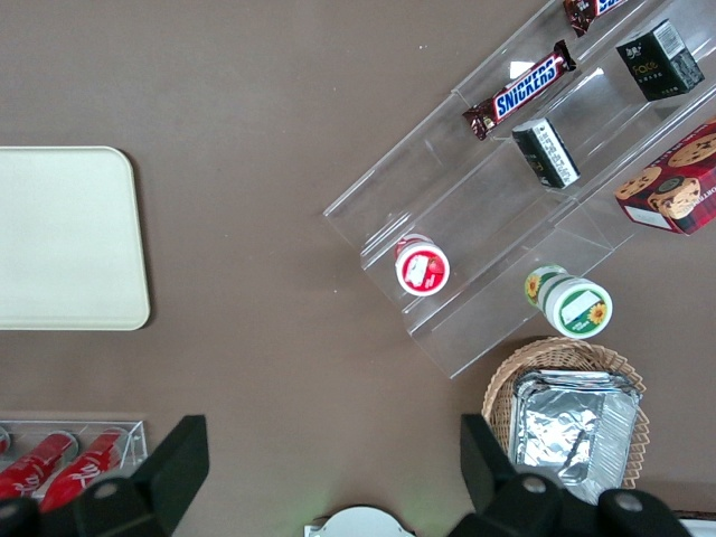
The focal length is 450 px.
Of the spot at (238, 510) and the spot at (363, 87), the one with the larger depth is the spot at (238, 510).
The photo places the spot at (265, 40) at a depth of 550mm.
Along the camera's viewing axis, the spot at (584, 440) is 596mm out.
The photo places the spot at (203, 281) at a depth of 632mm.
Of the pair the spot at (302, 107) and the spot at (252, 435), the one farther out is the spot at (252, 435).
